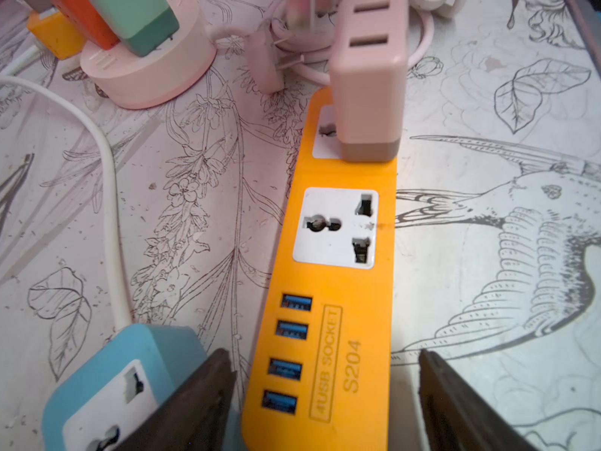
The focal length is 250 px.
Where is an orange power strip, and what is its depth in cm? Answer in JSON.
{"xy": [317, 397], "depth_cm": 8.4}
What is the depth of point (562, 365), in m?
0.102
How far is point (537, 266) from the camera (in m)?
0.118
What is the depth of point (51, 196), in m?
0.183
